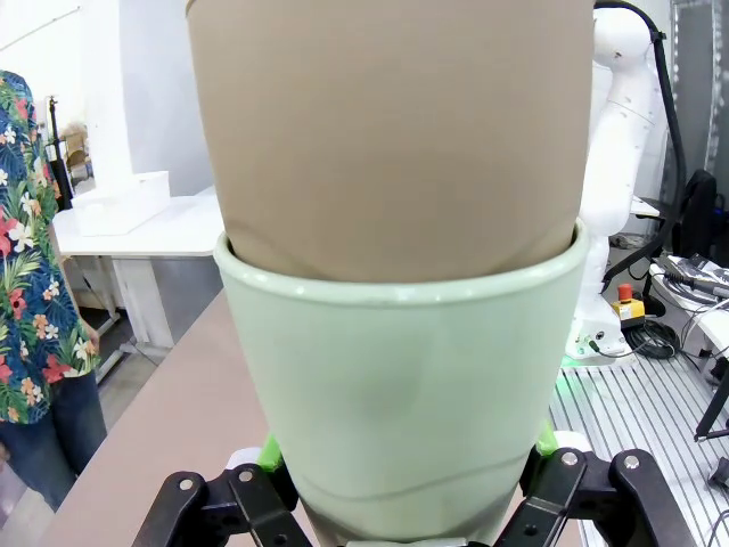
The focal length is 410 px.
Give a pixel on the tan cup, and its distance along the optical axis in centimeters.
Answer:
[392, 125], 5.4 centimeters

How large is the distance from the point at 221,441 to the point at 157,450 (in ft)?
0.291

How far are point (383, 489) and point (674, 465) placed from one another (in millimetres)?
752

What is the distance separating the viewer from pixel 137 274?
6.383ft

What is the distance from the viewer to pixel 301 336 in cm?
6.7

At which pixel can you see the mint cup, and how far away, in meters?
[399,399], 0.069 meters

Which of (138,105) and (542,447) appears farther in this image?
(138,105)

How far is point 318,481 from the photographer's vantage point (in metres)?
0.088

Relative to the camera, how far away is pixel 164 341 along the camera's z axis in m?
2.125

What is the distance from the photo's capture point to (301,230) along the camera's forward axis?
0.064 m

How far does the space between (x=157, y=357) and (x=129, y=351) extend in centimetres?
21.4

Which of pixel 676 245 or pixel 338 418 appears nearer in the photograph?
pixel 338 418

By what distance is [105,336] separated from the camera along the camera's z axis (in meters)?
2.198

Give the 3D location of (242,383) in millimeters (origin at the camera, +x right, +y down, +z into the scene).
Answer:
(-185, 153, 589)

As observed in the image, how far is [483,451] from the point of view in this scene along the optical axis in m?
0.079

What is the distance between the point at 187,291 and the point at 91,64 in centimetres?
136.8

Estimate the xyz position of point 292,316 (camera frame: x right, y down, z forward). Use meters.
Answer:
(-0.012, 0.006, 0.066)

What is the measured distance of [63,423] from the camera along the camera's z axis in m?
0.676

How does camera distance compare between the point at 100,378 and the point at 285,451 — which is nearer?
the point at 285,451
